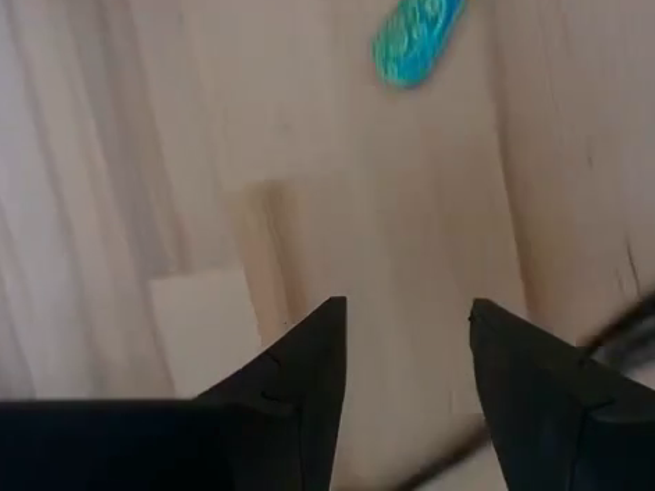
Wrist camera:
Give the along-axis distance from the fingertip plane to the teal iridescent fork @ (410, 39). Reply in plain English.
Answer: Looking down the gripper's axis, the fingertips are behind the teal iridescent fork @ (410, 39) by 2.0 inches.
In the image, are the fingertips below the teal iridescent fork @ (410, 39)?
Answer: Yes.
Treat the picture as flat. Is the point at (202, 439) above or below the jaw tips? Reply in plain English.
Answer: In the picture, the point at (202, 439) is below the jaw tips.
